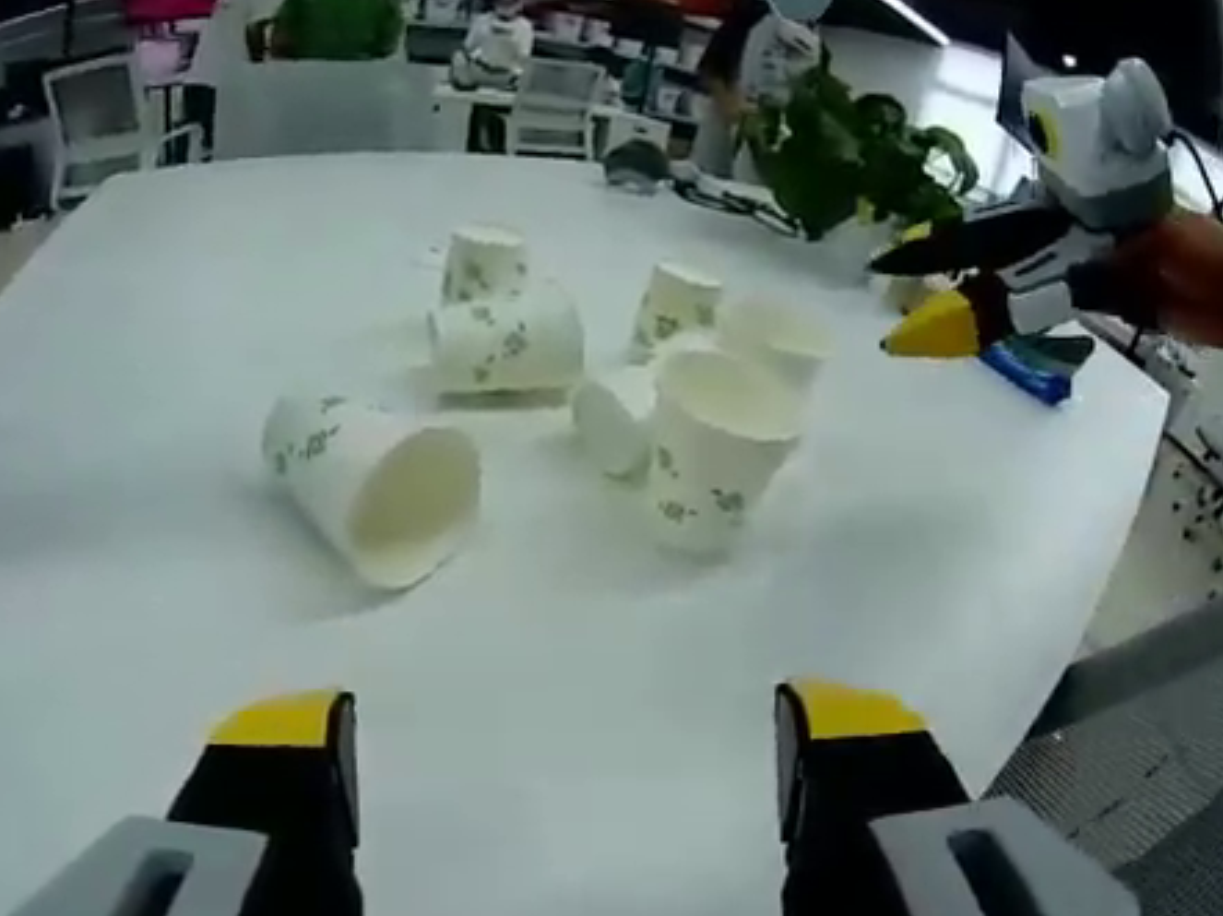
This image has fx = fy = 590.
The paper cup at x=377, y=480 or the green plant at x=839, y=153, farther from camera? the green plant
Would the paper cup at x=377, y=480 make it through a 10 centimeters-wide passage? yes
